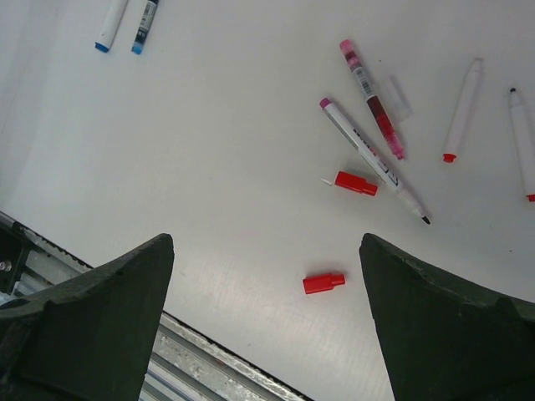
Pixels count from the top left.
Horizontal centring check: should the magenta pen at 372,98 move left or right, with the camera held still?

left

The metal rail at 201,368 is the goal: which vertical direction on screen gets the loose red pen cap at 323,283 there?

down

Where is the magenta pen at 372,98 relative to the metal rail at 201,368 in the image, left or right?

right

